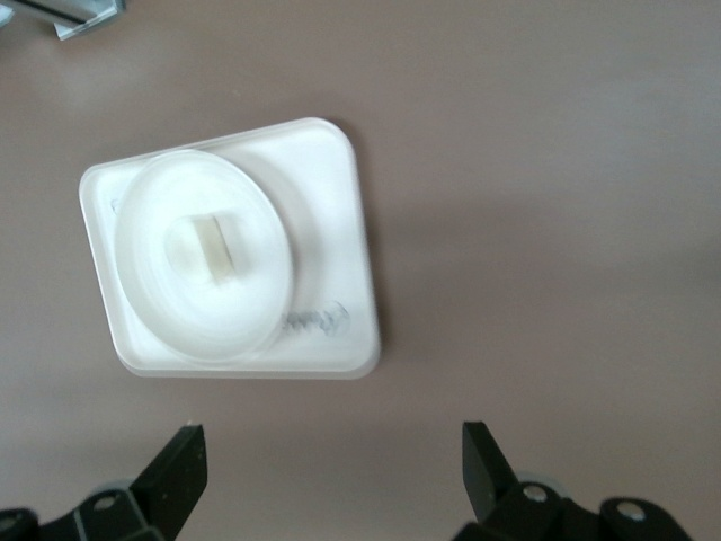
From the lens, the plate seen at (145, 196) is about 0.429 m away.
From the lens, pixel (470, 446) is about 0.136 m away.
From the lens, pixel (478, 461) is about 0.127 m away.
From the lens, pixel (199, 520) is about 0.498 m away.
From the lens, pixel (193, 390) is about 0.466 m away.
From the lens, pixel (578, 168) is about 0.306 m away.
